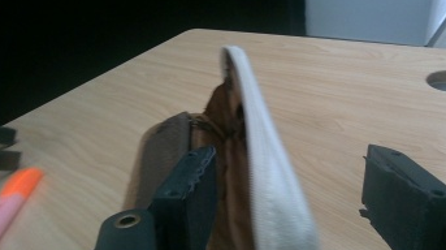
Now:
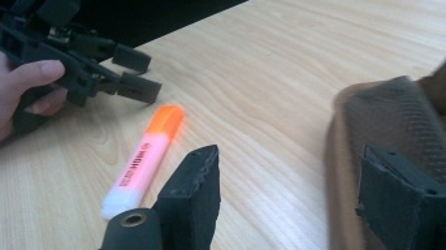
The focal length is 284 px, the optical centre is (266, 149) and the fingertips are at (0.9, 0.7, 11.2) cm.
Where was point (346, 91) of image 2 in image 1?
[151, 130]
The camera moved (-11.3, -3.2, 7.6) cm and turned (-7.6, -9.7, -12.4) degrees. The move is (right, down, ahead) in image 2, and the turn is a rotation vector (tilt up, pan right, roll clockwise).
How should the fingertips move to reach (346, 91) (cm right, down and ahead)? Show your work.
Match in image 1: (151, 130)
Lens distortion: small
Corrected for the turn = (151, 130) rotated by (7.6, 9.7, 12.4) degrees = (212, 75)
Disparity in x = 212 - 346 = -134 px
Pixels from centre = 212 - 266 = -54 px
Depth = (focal length × move right - pixels from centre × move ahead) / disparity = (284 × (-11.3) - (-54) × 7.6) / (-134) = (-3209.2 - (-410.4)) / (-134) = -2798.8 / (-134) = 20.9 cm
Right of the camera = (x - centre x) × depth / focal length = (346 - 266) × 20.9 / 284 = 5.9 cm
Down from the camera = (y - centre y) × depth / focal length = (91 - 149) × 20.9 / 284 = -4.3 cm
Offset = (right, down, depth) - fingertips = (5.9, -4.3, 20.9) - (0.9, 0.7, 11.2) = (5.0, -5.0, 9.7) cm
Between the fingers? no
